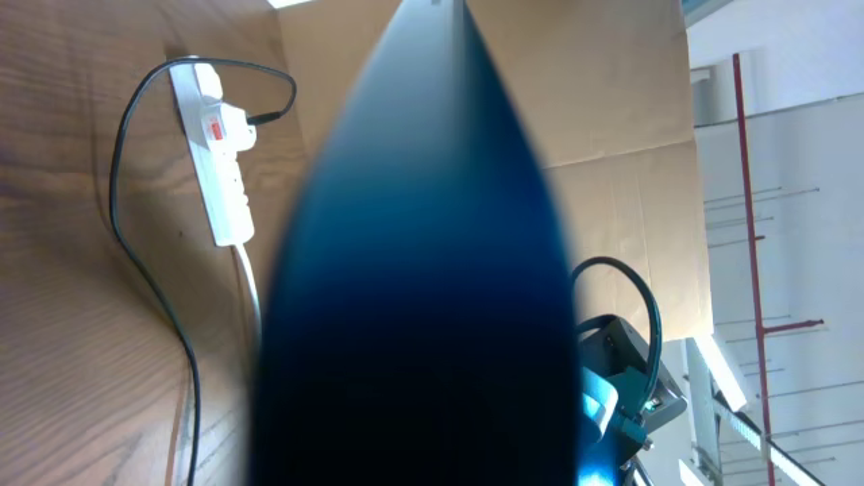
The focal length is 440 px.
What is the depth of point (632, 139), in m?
0.863
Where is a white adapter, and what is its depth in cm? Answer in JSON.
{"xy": [220, 134], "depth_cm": 46.0}
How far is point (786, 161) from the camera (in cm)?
294.7
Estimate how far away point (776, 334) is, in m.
3.160
